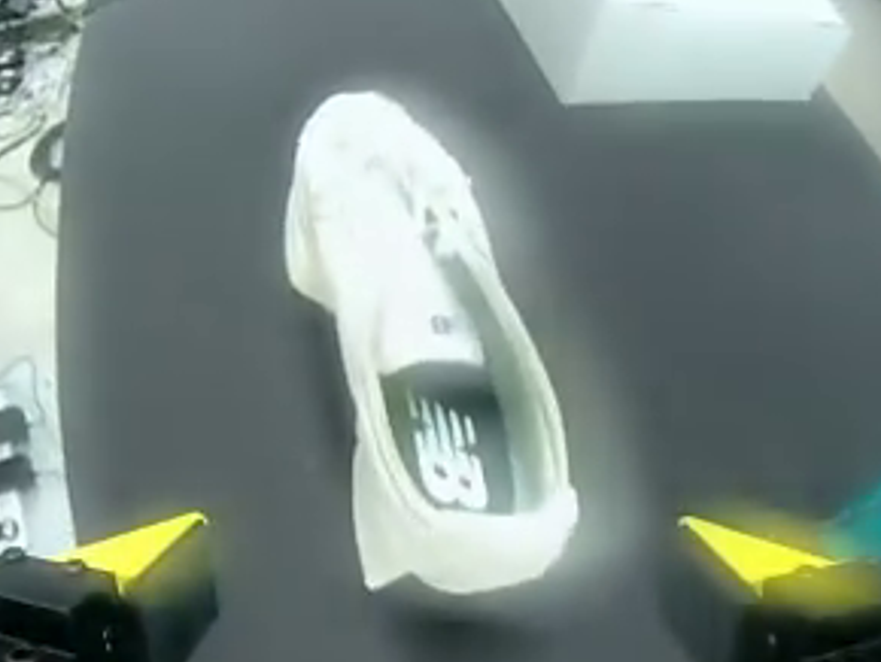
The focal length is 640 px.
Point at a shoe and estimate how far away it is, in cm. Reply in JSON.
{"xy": [426, 350], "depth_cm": 25.9}
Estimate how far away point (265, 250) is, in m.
0.366
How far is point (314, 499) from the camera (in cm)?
29.9
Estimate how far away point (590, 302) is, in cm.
38.5
